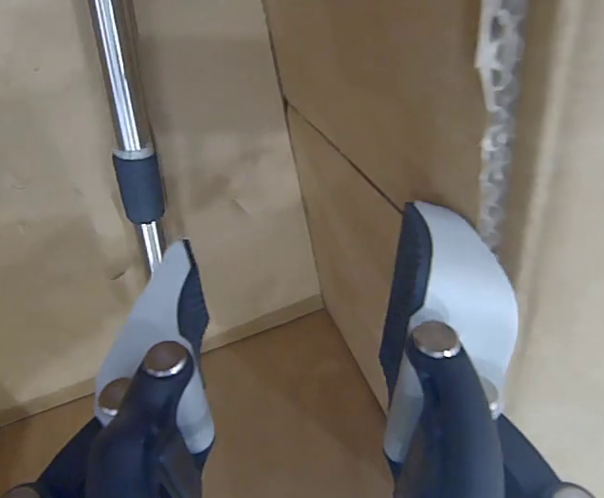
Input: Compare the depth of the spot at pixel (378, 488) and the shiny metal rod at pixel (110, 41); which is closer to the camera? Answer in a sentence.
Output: Between the spot at pixel (378, 488) and the shiny metal rod at pixel (110, 41), the one that comes first in depth is the shiny metal rod at pixel (110, 41).
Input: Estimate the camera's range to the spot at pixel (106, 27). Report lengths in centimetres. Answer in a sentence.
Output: From the viewpoint of this photo, the spot at pixel (106, 27) is 18.3cm away.
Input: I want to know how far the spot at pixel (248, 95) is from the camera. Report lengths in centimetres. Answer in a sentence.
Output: From the viewpoint of this photo, the spot at pixel (248, 95) is 23.5cm away.
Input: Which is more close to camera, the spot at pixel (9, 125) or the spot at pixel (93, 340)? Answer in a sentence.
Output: Looking at the spot at pixel (9, 125) and the spot at pixel (93, 340), the camera sits closer to the spot at pixel (9, 125).
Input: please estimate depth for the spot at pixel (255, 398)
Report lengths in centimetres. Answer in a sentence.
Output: The range from the camera to the spot at pixel (255, 398) is 28.3cm.
